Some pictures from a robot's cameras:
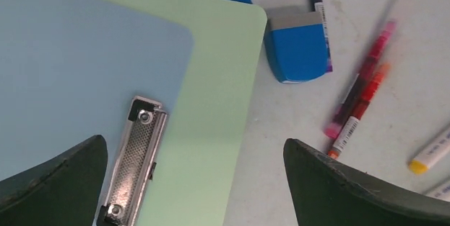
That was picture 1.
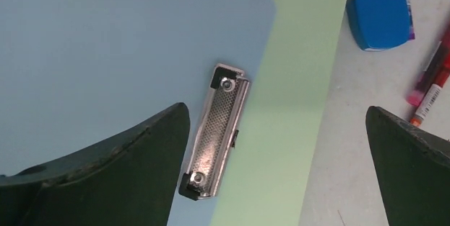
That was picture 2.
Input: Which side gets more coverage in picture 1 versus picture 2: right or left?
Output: right
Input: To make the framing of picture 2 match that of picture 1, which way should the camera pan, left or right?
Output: right
